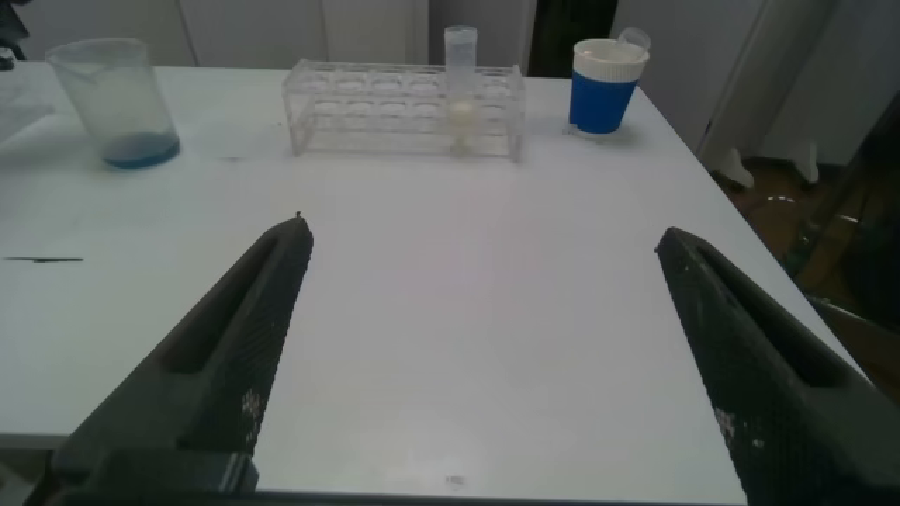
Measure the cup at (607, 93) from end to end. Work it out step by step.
Real size ≈ 10.1 cm
Endpoints: (605, 132), (612, 40)
Apparent size = √((612 − 605)² + (132 − 40)²) = 92 px
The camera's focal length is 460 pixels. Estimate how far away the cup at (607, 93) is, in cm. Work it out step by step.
Distance from the camera = focal length × real size / apparent size = 460 × 10.1 / 92 = 50.5 cm
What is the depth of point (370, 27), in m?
1.16
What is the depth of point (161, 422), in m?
0.07
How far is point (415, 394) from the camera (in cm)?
27.3
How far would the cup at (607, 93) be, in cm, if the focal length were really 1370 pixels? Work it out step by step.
Distance from the camera = focal length × real size / apparent size = 1370 × 10.1 / 92 = 150.4 cm
